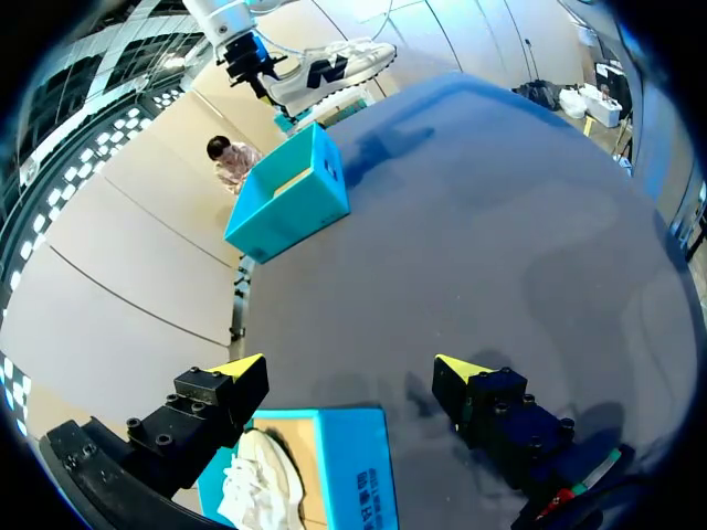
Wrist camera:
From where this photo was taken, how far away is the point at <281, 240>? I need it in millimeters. Roughly 569 mm.
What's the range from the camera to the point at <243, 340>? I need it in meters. Looks like 1.781 m.
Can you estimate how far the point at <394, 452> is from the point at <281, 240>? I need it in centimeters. They're about 51.7 cm apart.
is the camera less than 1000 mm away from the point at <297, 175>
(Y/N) Y
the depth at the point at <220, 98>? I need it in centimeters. 179.8 cm, roughly.
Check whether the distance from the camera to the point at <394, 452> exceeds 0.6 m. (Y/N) N
